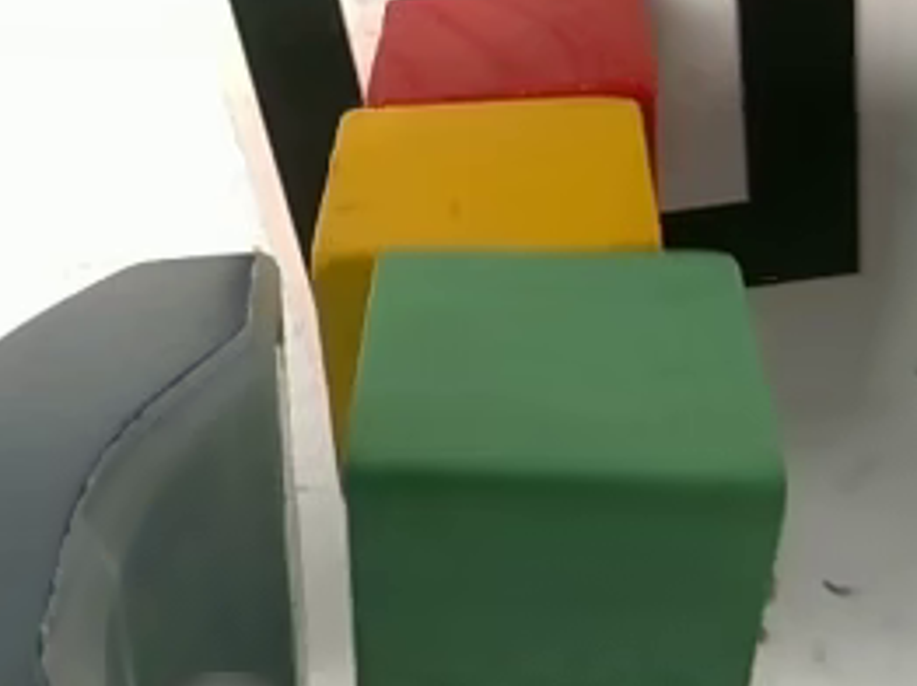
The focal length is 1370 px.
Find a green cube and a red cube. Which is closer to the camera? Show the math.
Green cube: pixel (565, 477), depth ≈ 11.0 cm
Red cube: pixel (540, 40), depth ≈ 19.9 cm
Depths: 11.0 < 19.9
Answer: green cube
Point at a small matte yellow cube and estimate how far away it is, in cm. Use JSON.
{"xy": [470, 173], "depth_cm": 17.1}
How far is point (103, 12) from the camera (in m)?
0.23
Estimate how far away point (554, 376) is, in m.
0.12
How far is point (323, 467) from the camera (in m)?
0.28
